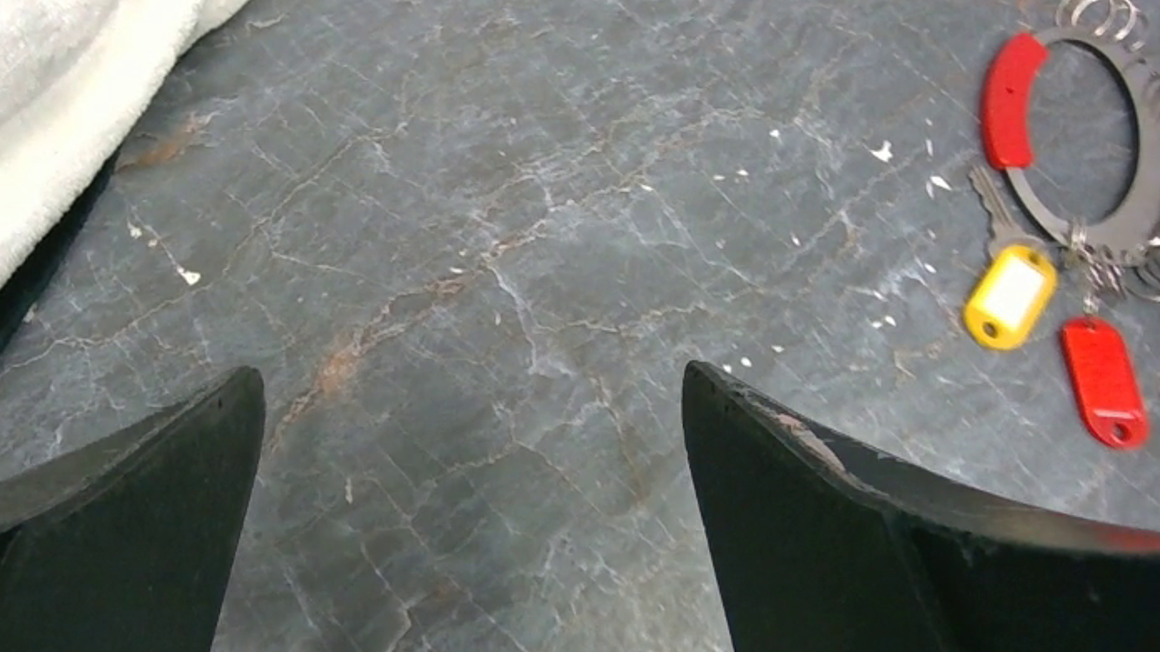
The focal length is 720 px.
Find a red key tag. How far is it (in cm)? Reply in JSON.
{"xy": [1095, 352], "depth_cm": 25.8}
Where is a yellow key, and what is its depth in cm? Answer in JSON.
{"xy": [1012, 294], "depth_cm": 26.3}
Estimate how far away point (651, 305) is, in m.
0.245
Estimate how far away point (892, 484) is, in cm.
8.7
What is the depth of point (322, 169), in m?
0.250
